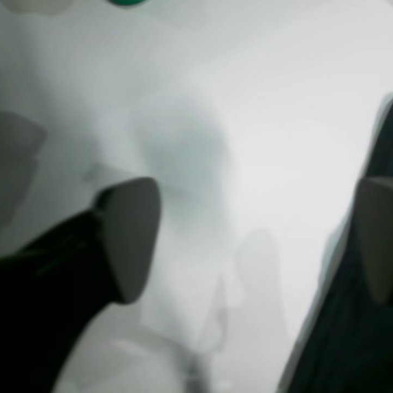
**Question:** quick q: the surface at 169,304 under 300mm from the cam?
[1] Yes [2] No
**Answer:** [1] Yes

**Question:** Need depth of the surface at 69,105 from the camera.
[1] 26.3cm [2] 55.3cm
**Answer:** [1] 26.3cm

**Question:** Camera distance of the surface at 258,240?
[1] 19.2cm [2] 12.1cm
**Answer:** [1] 19.2cm

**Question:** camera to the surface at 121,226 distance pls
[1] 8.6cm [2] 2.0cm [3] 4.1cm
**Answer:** [1] 8.6cm

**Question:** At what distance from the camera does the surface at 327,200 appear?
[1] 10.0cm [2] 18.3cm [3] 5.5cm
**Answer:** [2] 18.3cm

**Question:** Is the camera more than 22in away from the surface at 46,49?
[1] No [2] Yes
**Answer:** [1] No

